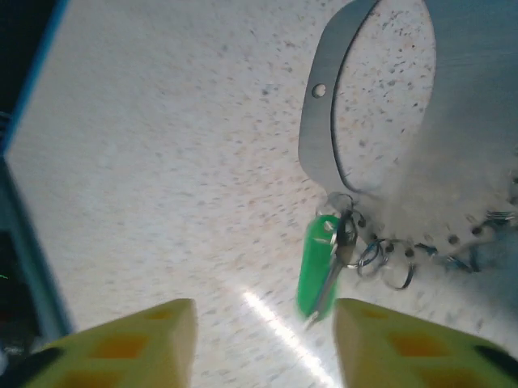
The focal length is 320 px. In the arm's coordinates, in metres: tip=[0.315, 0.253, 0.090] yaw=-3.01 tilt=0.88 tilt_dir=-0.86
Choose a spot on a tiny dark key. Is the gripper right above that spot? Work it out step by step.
Tiny dark key: pixel (346, 236)
Spot straight below the gripper: (355, 297)
Offset right in the image: about 0.000 m
Offset up in the image: about 0.030 m
Image right, in the arm's axes = (cos(yaw), sin(yaw)) = (cos(-3.01), sin(-3.01)) = (-0.991, -0.131)
Image up, in the arm's axes = (-sin(yaw), cos(yaw)) = (0.131, -0.991)
Move = offset right * image right + offset up * image up = 0.000 * (-0.991, -0.131) + 0.030 * (0.131, -0.991) = (0.004, -0.030) m
Goal = tip + move = (0.315, 0.253) + (0.004, -0.030) = (0.319, 0.223) m
Distance to move = sqrt(0.004^2 + (-0.030)^2) = 0.030 m
Lined up (within 0.02 m)? 0.030 >= 0.02, so no
